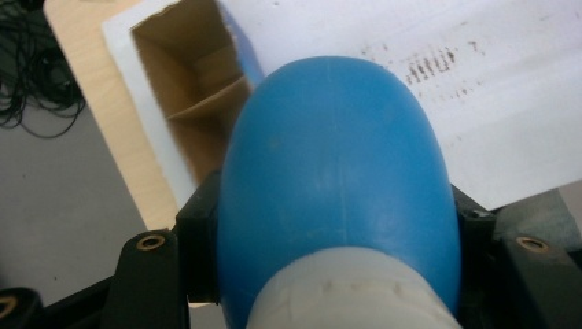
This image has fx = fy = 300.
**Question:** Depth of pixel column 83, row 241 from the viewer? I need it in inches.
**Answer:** 49.9 in.

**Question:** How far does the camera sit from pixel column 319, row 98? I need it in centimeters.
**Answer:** 7.5 cm.

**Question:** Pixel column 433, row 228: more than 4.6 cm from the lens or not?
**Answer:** Yes.

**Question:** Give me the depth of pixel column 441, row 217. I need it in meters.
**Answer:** 0.069 m.

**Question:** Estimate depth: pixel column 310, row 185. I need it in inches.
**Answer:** 2.6 in.

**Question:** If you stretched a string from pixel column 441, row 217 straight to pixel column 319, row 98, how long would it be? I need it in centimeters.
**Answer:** 4.1 cm.

